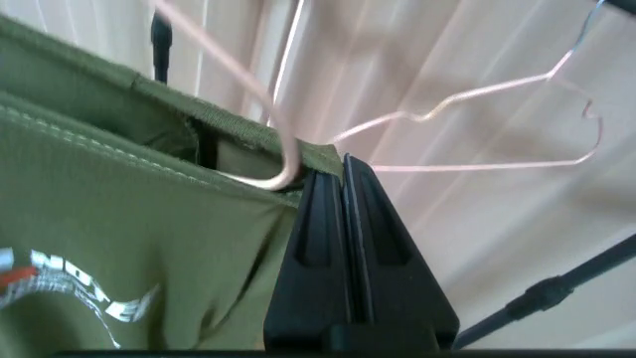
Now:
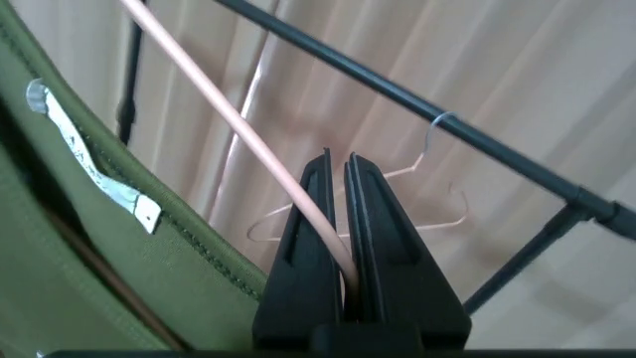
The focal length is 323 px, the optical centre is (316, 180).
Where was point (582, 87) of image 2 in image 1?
out of view
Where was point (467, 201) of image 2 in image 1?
[576, 131]
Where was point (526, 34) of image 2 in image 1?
out of view
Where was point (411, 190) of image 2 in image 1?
[498, 119]
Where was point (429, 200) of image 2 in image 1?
[523, 131]
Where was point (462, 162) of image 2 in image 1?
[578, 80]
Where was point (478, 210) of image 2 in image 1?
[589, 142]
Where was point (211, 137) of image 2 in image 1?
[254, 66]
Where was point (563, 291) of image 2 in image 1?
out of view
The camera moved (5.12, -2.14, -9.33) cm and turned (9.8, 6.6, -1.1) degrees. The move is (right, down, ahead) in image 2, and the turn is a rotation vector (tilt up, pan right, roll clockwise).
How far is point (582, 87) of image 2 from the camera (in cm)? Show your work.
Match in image 1: out of view, so can't triangulate
Depth: about 50.3 cm
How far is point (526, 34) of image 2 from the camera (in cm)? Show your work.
Match in image 1: out of view, so can't triangulate
Depth: about 49.2 cm
